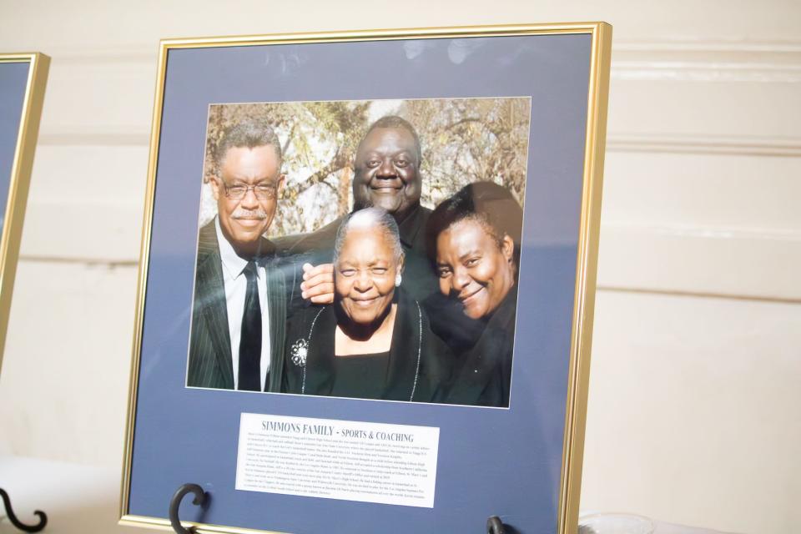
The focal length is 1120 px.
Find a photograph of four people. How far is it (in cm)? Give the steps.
Location: (361, 250)
Edges: (196, 293), (521, 208)
Apparent size = sqrt((521 - 196)^2 + (293 - 208)^2) = 336 px
True size: about 23.5 cm
Distance from the camera = focal length * true size / apparent size = 1120 * 23.5 / 336 = 78.3 cm
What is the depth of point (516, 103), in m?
0.773
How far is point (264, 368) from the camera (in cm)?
79.3
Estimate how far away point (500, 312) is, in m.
0.757
